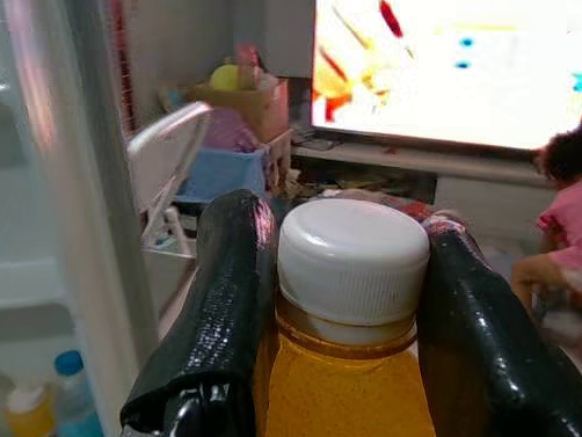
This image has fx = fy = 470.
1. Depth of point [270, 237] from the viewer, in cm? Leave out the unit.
8.5
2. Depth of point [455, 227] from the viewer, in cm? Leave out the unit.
9.0
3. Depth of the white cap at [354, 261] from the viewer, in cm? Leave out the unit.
7.6
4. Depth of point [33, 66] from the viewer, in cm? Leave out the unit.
38.2
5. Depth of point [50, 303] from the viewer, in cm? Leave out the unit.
47.6
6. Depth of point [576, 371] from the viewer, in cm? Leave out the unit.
6.2
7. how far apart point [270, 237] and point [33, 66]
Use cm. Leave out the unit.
38.0
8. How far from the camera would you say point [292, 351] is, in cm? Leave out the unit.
8.5
